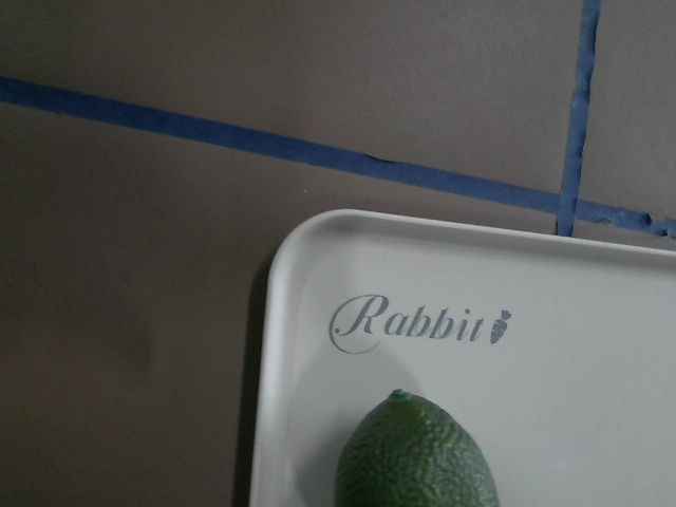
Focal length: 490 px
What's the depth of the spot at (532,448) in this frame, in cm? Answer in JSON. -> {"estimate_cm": 24.1}
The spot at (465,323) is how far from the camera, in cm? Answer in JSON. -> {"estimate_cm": 23.4}
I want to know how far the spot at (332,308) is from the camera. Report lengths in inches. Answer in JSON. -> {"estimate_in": 8.8}
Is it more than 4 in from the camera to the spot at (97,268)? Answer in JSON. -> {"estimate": true}
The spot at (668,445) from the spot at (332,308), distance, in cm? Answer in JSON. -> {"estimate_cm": 19.3}
